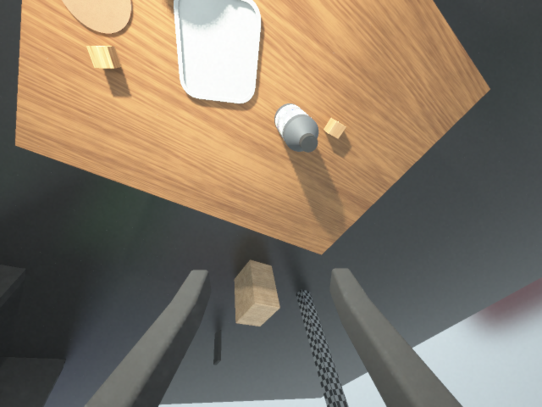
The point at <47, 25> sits 34.8 cm from the camera.
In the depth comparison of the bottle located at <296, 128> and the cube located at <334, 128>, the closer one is the bottle.
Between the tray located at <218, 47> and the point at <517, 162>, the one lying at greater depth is the point at <517, 162>.
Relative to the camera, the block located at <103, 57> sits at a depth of 35.9 cm.
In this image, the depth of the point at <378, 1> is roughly 39.9 cm.
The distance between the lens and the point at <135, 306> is 177.9 cm.
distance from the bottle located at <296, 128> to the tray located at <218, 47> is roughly 21.0 cm
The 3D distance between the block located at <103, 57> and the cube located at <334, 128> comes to 45.2 cm.
